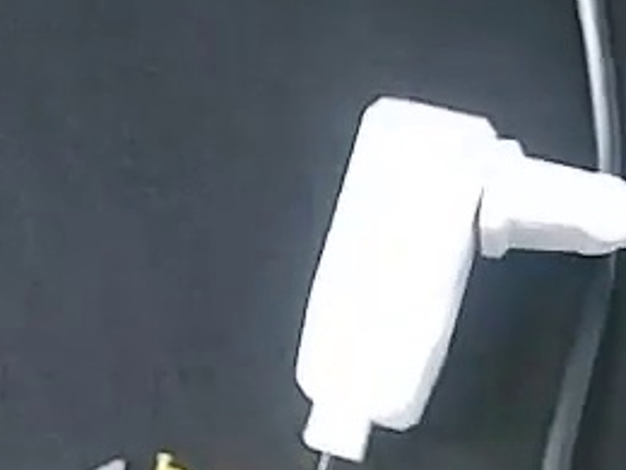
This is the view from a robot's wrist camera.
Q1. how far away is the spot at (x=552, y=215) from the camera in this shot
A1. 0.177 metres

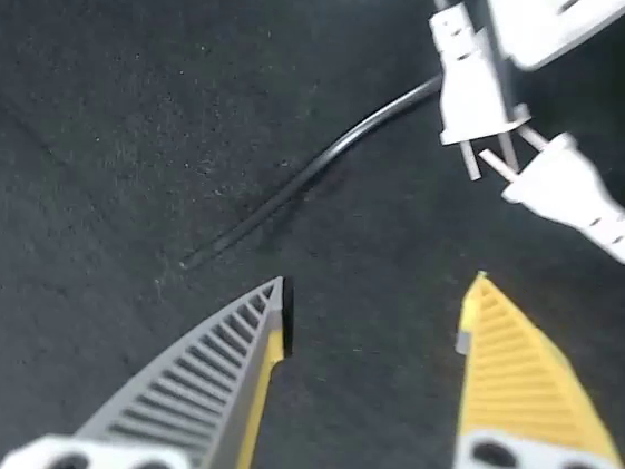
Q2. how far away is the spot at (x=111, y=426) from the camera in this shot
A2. 0.082 metres

